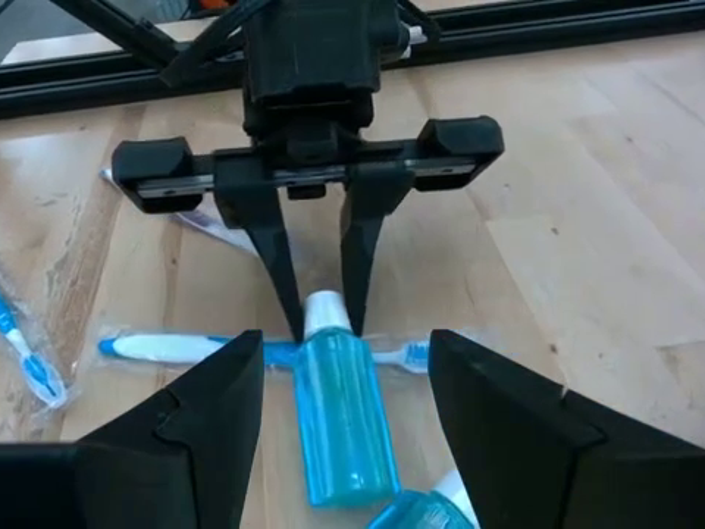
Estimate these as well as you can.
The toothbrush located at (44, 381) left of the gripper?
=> Yes.
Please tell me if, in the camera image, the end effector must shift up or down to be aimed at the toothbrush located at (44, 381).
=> Down.
